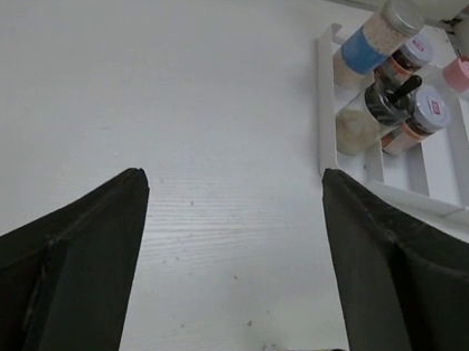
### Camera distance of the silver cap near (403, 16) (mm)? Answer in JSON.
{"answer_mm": 560}

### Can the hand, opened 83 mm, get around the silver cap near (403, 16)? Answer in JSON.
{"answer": true}

